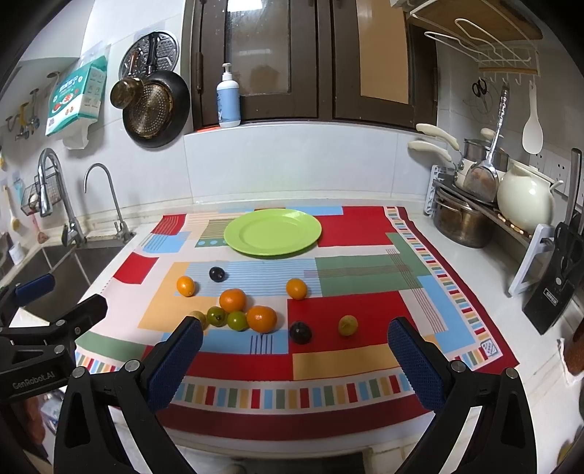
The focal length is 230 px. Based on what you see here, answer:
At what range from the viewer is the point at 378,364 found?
0.239 m

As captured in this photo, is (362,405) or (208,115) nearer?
(362,405)

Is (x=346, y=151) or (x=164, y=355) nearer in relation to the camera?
(x=164, y=355)

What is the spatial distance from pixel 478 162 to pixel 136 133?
0.886 metres

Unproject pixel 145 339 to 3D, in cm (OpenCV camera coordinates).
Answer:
(-22.2, 13.1, 25.9)

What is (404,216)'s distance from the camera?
0.589 metres

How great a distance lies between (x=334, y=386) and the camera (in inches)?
8.64

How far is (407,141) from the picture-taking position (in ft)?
1.724

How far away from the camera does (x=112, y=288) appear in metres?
0.333

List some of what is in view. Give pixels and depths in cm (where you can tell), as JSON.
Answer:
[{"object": "empty green plate", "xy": [273, 232], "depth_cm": 51.7}, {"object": "white kettle", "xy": [526, 200]}, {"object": "pot", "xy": [462, 222], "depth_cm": 45.2}, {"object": "colourful patterned cloth", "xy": [365, 277], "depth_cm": 38.3}, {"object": "knife block", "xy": [555, 288]}]

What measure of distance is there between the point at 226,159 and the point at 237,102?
0.159 m

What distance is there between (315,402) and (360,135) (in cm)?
58.7

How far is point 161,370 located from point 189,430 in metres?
0.190

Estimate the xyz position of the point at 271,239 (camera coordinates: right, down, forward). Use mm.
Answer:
(-53, -24, 489)

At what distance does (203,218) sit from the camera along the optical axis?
585mm

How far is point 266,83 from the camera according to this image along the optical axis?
1.643 feet

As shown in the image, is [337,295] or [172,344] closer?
[172,344]

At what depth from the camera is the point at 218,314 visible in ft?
0.943
